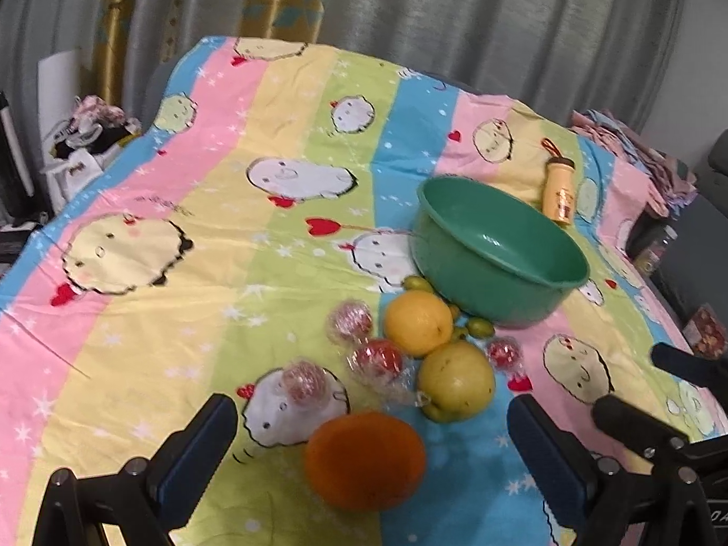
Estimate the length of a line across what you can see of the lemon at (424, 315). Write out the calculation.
Real size ~ 4.8 cm
Endpoints: (396, 344), (441, 299)
Size in pixels = sqrt((441 - 396)**2 + (344 - 299)**2) = 64 px
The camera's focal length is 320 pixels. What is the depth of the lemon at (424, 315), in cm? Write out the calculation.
Distance = focal length * real size / size in pixels = 320 * 4.8 / 64 = 24.0 cm
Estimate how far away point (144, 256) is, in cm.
25.5
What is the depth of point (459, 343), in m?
0.22
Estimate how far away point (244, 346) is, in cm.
22.7
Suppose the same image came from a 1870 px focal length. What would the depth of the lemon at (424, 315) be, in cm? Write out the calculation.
Distance = focal length * real size / size in pixels = 1870 * 4.8 / 64 = 140.2 cm
